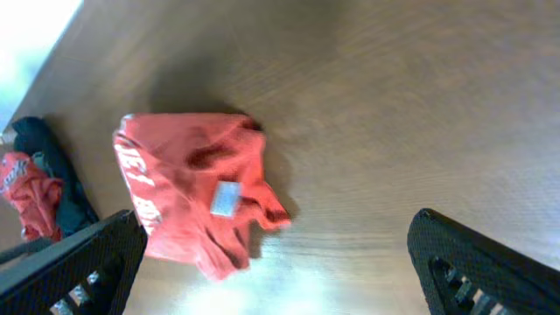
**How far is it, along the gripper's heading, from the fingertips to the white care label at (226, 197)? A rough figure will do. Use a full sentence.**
The forward distance from the fingertips along the gripper's pointing direction to the white care label at (226, 197) is 7 inches.

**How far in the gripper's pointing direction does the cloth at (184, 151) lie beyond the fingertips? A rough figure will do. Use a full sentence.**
The axial distance from the jaws to the cloth at (184, 151) is 8 inches.

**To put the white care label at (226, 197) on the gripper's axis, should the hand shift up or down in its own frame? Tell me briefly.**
Move the gripper down.

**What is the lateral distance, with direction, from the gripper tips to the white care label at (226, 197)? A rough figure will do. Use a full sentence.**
The left/right displacement of the white care label at (226, 197) relative to the tool tip is 2 inches left.

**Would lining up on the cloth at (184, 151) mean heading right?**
no

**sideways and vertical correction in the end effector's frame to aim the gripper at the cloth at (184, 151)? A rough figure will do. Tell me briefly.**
Go 4 inches left and 2 inches down.

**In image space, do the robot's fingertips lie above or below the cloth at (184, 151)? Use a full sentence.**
The robot's fingertips appear below the cloth at (184, 151) in the image.

